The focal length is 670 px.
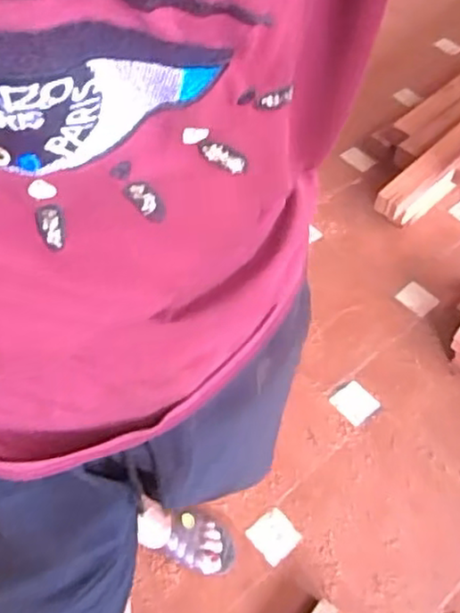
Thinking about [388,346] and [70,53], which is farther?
[388,346]

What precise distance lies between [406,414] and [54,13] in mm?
1284

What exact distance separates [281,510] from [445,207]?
34.77 inches

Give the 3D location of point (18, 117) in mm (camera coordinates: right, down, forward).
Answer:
(-60, -54, 186)

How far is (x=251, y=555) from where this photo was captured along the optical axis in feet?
3.923

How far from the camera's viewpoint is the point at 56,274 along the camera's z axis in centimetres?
27.6

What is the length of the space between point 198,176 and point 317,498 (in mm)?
1091

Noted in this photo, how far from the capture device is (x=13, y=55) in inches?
6.53

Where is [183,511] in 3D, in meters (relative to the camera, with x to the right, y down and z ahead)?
(-0.082, 0.352, 1.176)

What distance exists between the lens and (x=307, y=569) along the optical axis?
1.181m

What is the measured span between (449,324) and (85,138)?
137.9cm

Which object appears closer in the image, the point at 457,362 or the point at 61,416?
the point at 61,416

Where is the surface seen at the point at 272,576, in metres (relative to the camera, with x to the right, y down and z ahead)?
(0.071, 0.459, 1.173)

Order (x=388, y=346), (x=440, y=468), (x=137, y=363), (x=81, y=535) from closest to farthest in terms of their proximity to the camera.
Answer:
(x=137, y=363), (x=81, y=535), (x=440, y=468), (x=388, y=346)

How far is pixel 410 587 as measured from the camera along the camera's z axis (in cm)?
118.9

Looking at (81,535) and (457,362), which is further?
(457,362)

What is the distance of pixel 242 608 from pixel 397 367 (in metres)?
0.573

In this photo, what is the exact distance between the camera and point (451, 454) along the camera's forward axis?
1313 millimetres

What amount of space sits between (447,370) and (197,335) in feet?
3.644

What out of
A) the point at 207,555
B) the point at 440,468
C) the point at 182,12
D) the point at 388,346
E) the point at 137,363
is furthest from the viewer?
the point at 388,346

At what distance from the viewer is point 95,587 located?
50.1cm

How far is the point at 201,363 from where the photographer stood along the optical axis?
41.3 centimetres

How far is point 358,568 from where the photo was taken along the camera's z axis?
119.6 cm
